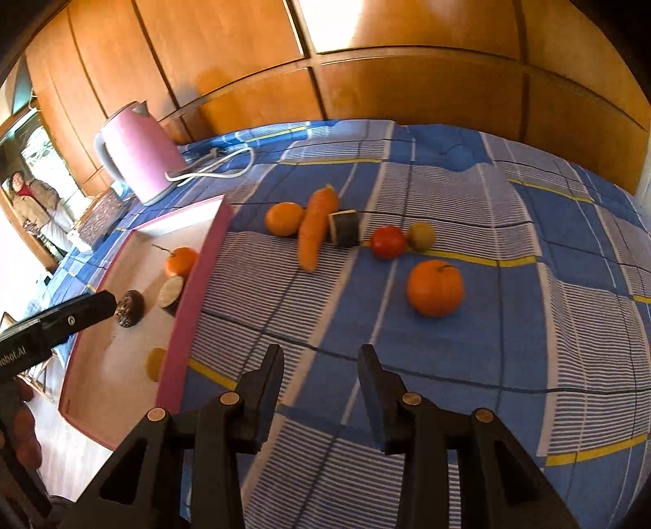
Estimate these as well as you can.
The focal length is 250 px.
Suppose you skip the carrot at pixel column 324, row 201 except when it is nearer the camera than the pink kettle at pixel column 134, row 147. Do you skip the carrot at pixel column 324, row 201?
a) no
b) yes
a
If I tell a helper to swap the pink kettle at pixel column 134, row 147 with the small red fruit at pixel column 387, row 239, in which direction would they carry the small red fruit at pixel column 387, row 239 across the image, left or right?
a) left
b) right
a
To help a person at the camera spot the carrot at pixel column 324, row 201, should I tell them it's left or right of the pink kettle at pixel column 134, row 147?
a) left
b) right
b
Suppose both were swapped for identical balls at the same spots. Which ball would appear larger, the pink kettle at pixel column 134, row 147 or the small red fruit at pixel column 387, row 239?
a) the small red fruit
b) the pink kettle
a
